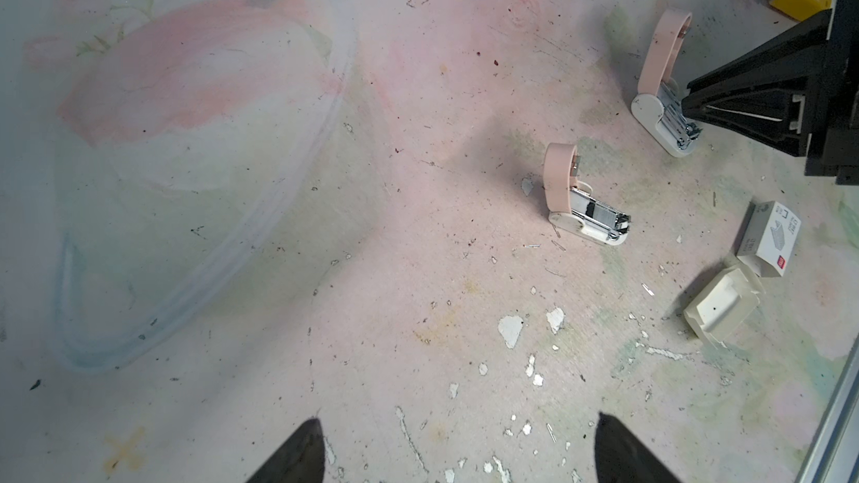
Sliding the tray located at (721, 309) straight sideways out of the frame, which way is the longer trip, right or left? left
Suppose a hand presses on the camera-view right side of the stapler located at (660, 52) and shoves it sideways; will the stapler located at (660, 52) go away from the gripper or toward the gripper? toward the gripper
